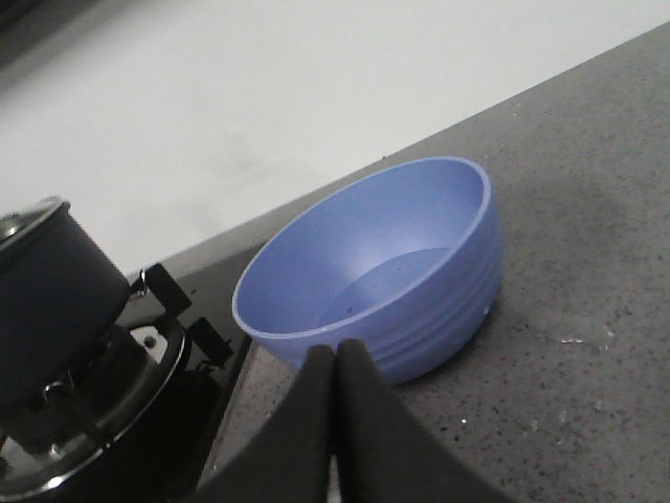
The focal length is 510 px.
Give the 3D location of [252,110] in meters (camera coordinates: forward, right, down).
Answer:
(0.567, -0.095, -0.144)

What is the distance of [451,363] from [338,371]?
182mm

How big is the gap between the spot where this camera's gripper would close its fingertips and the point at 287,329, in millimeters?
185

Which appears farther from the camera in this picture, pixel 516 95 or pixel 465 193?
pixel 516 95

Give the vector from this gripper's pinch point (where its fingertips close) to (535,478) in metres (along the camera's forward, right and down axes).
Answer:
(0.078, 0.073, 0.058)

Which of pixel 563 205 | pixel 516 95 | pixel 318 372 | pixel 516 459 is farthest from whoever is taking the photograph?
pixel 516 95

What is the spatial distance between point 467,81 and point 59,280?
0.418 m

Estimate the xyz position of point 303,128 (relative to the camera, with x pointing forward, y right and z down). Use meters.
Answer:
(0.573, -0.040, -0.125)

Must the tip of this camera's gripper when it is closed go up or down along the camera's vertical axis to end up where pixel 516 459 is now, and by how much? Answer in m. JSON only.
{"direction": "down", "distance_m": 0.055}

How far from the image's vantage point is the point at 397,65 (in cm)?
53.1

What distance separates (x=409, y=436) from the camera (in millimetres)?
75

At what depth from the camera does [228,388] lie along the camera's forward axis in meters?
0.344

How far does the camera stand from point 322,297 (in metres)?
0.336

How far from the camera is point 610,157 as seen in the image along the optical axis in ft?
1.135

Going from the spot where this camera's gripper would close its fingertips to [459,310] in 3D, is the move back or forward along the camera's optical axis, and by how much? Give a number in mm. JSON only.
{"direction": "forward", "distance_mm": 108}

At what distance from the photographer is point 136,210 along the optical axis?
0.645 m

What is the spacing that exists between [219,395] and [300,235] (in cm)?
11.9

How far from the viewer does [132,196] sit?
0.636 meters

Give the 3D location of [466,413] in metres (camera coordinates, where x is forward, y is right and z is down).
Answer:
(0.235, 0.058, 0.079)

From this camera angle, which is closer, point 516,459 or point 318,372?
point 318,372

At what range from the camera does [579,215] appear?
31.0 cm

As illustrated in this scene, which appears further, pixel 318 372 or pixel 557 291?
pixel 557 291

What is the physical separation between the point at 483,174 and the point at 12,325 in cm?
28.8

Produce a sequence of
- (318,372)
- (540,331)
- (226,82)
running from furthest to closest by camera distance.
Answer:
(226,82) → (540,331) → (318,372)

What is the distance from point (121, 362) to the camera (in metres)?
0.391

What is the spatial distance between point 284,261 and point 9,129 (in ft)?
1.542

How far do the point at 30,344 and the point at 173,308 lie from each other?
0.135 metres
